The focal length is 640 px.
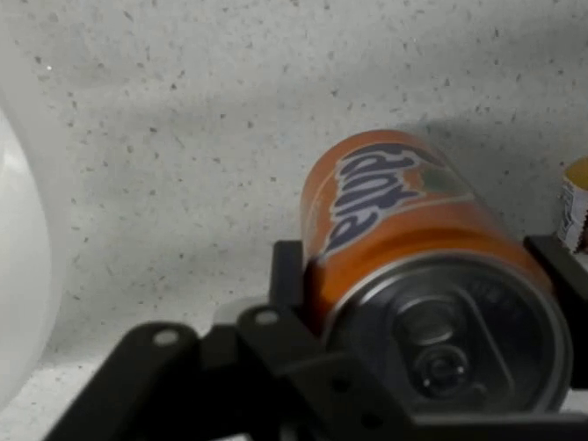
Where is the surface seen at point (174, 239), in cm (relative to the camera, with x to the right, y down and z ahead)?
(-5.3, 0.8, 28.4)

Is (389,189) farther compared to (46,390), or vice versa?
(46,390)

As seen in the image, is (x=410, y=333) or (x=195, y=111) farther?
(x=195, y=111)

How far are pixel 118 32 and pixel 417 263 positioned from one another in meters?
0.17

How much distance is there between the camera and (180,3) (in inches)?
9.39

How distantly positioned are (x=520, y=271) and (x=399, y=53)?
139 millimetres

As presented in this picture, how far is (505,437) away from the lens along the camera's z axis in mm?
94

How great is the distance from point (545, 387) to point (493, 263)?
30mm

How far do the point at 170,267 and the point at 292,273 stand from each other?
0.15m

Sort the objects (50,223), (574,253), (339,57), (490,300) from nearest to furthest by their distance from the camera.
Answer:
(490,300) < (50,223) < (339,57) < (574,253)

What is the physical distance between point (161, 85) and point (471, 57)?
12.2 centimetres

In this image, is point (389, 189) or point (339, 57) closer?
point (389, 189)

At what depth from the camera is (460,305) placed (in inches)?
5.14

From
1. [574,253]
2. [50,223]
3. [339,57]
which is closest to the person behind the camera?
[50,223]

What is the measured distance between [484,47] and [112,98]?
0.482 ft

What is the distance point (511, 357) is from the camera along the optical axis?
0.13 metres

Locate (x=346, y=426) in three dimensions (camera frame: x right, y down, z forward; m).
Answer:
(0.007, 0.028, 0.088)

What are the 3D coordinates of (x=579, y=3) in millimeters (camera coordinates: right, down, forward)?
(107, -82, 242)

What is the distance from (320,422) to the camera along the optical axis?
0.292 ft

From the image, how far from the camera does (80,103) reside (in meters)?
0.26

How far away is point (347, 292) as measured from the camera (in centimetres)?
13.2

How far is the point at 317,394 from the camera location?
94mm

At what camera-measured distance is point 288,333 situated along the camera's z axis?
0.12 m
